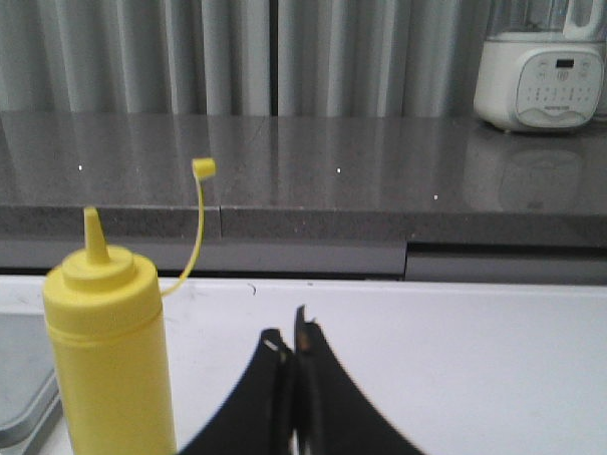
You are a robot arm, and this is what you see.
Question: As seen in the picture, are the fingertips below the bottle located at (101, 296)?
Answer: yes

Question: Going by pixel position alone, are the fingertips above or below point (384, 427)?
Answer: above

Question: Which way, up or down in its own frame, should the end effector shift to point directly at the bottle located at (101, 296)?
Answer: down

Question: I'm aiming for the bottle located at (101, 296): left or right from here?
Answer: left

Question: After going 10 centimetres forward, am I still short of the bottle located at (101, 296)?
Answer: yes

